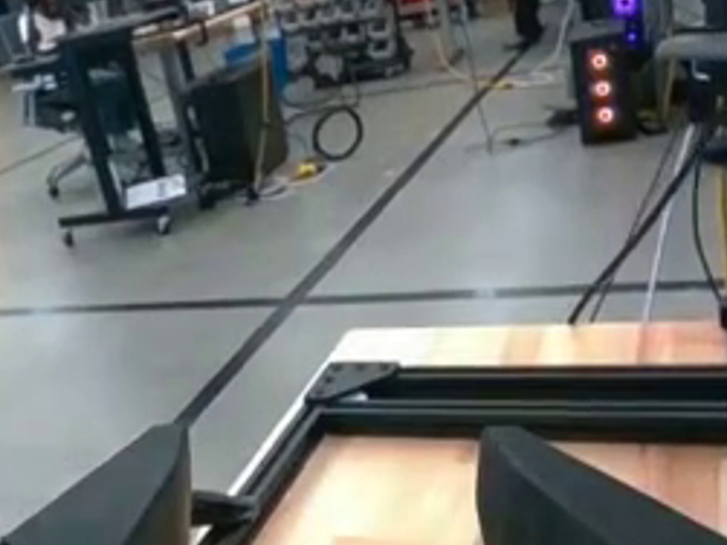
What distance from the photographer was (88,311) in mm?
3476

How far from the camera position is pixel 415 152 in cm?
471.0

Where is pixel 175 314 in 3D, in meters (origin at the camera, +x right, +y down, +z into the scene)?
(-0.682, 0.152, 3.323)

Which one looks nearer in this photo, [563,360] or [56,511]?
[56,511]

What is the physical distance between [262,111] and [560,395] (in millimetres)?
4129

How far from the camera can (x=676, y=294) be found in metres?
2.78

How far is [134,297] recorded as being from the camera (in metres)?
3.55

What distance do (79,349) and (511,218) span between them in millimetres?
1655

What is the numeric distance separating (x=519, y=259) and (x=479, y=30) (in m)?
3.75

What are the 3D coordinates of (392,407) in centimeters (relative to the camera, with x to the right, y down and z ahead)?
(1.9, 10.0, 69.8)

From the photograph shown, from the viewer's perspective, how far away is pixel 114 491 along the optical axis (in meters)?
0.08

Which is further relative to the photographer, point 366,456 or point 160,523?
point 366,456

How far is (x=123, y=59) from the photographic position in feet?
14.03

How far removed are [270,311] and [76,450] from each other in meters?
0.89

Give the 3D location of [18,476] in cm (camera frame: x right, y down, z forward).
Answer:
(-93.5, 55.4, 243.8)

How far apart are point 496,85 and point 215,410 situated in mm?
3524

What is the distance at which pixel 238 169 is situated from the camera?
4.56m

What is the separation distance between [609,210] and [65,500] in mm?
3571

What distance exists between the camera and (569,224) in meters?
3.44

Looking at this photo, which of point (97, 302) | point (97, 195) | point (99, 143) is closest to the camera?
point (97, 302)

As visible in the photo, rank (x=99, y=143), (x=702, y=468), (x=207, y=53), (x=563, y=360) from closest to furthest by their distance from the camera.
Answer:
(x=702, y=468), (x=563, y=360), (x=99, y=143), (x=207, y=53)

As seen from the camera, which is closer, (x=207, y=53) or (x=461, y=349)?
(x=461, y=349)

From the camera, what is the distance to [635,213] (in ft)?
11.32
